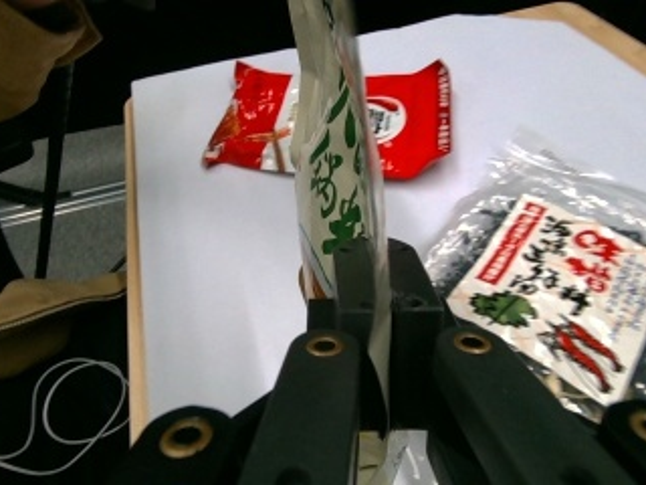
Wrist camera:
- Compute the norm of the vector from the spot @ <400, 116> to the spot at pixel <521, 57>. Round it.
- About 18 centimetres.
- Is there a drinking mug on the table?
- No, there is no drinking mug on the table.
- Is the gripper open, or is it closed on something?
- The gripper is closed on a packet with green writing.
- What distance separates the spot @ <400, 116> from the camera? Round it.
- About 40 centimetres.
- depth check: the spot at pixel <168, 275> vs the spot at pixel <630, 447>, which is farther
- The spot at pixel <168, 275>.
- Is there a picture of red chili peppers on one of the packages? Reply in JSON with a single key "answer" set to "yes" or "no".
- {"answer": "yes"}
- Determine whether the spot at pixel <101, 174> is positioned farther from the camera than the spot at pixel <471, 251>. True or false?
- True.
